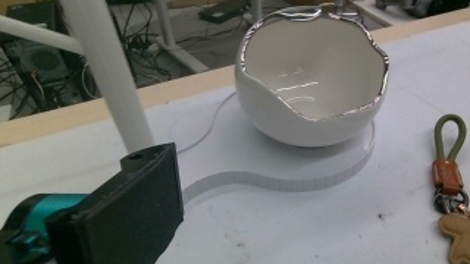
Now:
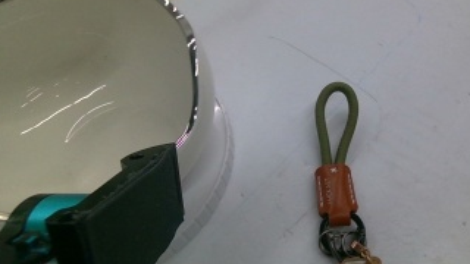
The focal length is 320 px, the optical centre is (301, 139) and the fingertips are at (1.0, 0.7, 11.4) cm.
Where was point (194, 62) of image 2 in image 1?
[385, 73]
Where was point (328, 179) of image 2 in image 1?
[442, 166]
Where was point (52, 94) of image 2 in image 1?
[290, 77]
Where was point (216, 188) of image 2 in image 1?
[362, 158]
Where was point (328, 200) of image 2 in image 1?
[443, 177]
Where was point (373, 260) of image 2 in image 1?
out of view
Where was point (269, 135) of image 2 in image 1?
[399, 139]
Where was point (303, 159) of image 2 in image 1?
[422, 157]
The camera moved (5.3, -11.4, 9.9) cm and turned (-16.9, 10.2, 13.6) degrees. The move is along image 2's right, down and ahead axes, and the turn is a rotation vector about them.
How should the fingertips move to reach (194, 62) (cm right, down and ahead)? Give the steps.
Same point in image 1: (385, 73)
Lens distortion: small
Without the rotation = (385, 73) rotated by (16.9, -10.2, -13.6) degrees = (302, -45)
Parallax in x = 302 - 194 = 108 px
Pixels from centre = 302 - 301 = 1 px
Depth = (focal length × move right - pixels from centre × move ahead) / parallax = (320 × 5.3 - 1 × 9.9) / 108 = (1696 - 9.9) / 108 = 1686.1 / 108 = 15.6 cm
Right of the camera = (x - centre x) × depth / focal length = (194 - 301) × 15.6 / 320 = -5.2 cm
Down from the camera = (y - centre y) × depth / focal length = (62 - 139) × 15.6 / 320 = -3.8 cm
From the fingertips = (right, down, depth) - fingertips = (-5.2, -3.8, 15.6) - (1.0, 0.7, 11.4) = (-6.2, -4.5, 4.2) cm
Between the fingers? no
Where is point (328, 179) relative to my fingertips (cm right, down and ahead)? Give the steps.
Same point in image 1: (442, 166)
Lens distortion: small
Without the rotation = (442, 166) rotated by (16.9, -10.2, -13.6) degrees = (373, 46)
Parallax in y = 46 - 179 = -133 px
Pixels from centre = 46 - 139 = -93 px
Depth = (focal length × move down - pixels from centre × move ahead) / parallax = (320 × (-11.4) - (-93) × 9.9) / (-133) = (-3648 - (-920.7)) / (-133) = -2727.3 / (-133) = 20.5 cm
Right of the camera = (x - centre x) × depth / focal length = (328 - 301) × 20.5 / 320 = 1.7 cm
Down from the camera = (y - centre y) × depth / focal length = (179 - 139) × 20.5 / 320 = 2.6 cm
From the fingertips = (right, down, depth) - fingertips = (1.7, 2.6, 20.5) - (1.0, 0.7, 11.4) = (0.7, 1.9, 9.1) cm
Between the fingers? no
